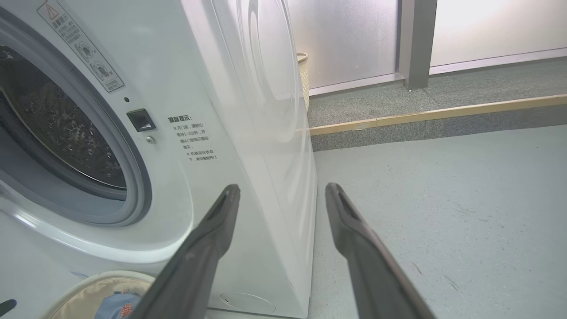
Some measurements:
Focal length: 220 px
> Please determine how far apart the wooden strip at (434,114) and the raised step at (487,84) are. I need it in millimetres. No need to be exact. Write numbers in words.
Three hundred ten millimetres
> For the pale speckled floor at (442,199) and the spot at pixel (499,50), which is farther from the camera?
The spot at pixel (499,50)
> What distance separates the wooden strip at (434,114) from the camera? I need it in millimetres. No need to be exact. Write numbers in words.
Eight hundred sixteen millimetres
